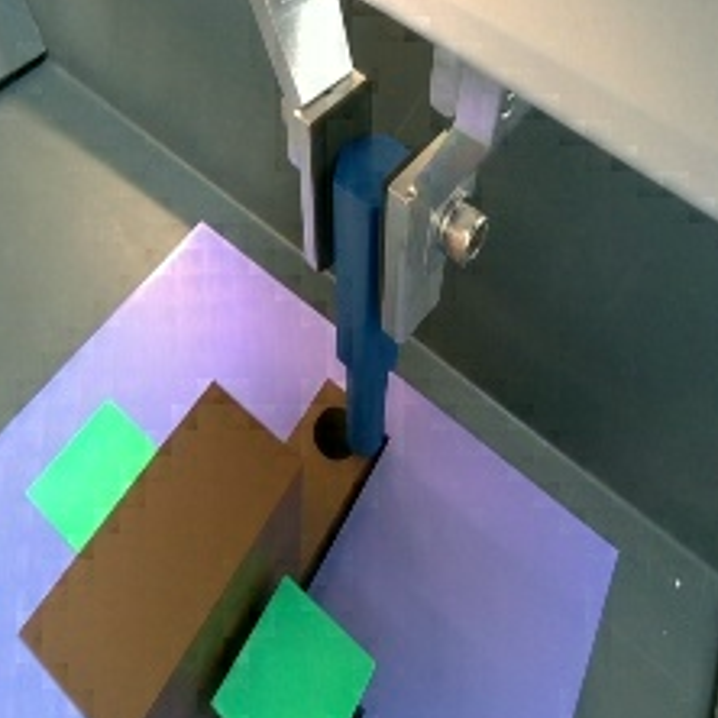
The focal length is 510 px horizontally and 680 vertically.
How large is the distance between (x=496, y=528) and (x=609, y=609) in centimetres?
9.3

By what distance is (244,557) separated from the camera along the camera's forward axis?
4.42 inches

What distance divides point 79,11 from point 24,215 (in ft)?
0.40

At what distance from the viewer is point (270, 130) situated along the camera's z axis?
0.31 m

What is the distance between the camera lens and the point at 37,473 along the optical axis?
0.20 metres

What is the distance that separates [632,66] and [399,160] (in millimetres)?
73

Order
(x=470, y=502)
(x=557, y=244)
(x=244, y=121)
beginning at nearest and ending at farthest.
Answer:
(x=470, y=502) < (x=557, y=244) < (x=244, y=121)

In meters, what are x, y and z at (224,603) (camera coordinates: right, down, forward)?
(-0.030, 0.041, 0.112)

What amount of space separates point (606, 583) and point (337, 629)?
12.6 cm

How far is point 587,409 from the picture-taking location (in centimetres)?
27.4

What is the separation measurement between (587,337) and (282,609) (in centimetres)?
19.6

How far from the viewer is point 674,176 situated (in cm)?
6.4

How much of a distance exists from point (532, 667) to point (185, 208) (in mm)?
289

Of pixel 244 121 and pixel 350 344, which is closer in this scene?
pixel 350 344

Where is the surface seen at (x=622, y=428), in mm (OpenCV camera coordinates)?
(139, 28, 268)

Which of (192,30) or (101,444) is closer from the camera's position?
(101,444)

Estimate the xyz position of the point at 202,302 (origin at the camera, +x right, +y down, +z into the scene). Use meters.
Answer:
(-0.076, -0.020, 0.242)

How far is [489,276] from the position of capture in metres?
0.28

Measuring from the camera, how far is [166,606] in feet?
0.35

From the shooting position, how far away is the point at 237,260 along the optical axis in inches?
10.07

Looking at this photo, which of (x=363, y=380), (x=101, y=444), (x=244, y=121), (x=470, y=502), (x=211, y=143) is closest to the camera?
(x=101, y=444)

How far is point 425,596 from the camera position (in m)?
0.19

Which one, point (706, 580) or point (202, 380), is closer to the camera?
point (202, 380)
